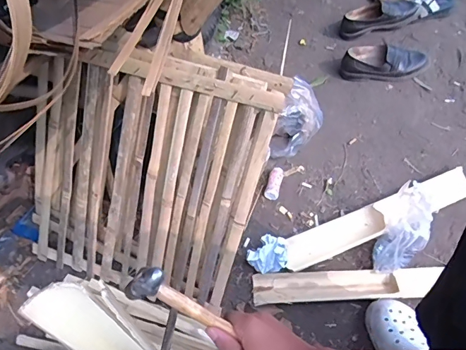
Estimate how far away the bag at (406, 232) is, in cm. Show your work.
Edges: (417, 182), (380, 272)
Actual size across the line of sight ≈ 21.7 cm
Size in the image = sqrt((417 - 380)^2 + (272 - 182)^2) = 97 px
Focal length ≈ 400 px
Depth = focal length * actual size / size in the image = 400 * 21.7 / 97 = 89.5 cm
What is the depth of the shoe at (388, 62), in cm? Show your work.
Edges: (340, 61), (428, 63)
Actual size across the line of sight ≈ 28.5 cm
Size in the image = sqrt((428 - 340)^2 + (63 - 61)^2) = 88 px
Depth = focal length * actual size / size in the image = 400 * 28.5 / 88 = 129.5 cm
